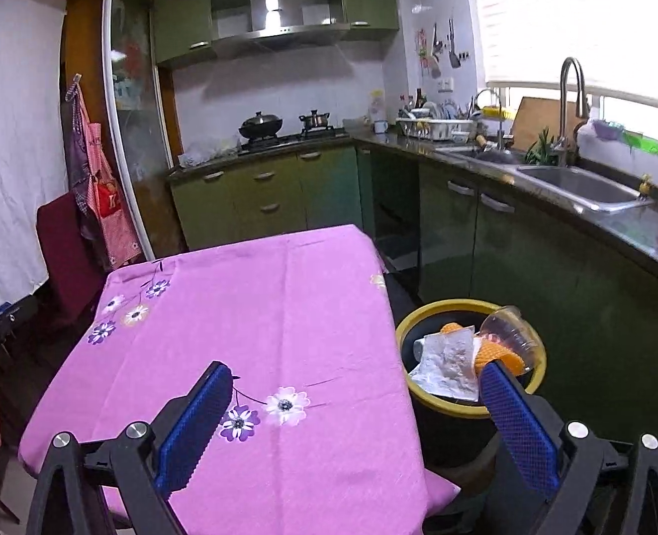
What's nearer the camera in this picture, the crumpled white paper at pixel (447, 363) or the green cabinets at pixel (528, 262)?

The crumpled white paper.

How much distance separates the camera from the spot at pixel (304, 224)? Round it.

215 cm.

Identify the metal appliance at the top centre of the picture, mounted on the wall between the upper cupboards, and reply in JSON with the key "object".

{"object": "range hood"}

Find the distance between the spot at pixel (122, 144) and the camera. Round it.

121 cm.

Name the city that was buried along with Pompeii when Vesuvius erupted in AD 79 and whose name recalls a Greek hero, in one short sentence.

The city was Herculaneum, named after Hercules.

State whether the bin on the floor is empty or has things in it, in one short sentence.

The bin has things in it.

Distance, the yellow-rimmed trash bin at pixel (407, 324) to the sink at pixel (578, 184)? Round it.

85 cm.

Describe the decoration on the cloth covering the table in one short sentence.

The cloth is decorated with white and purple flowers on thin dark stems.

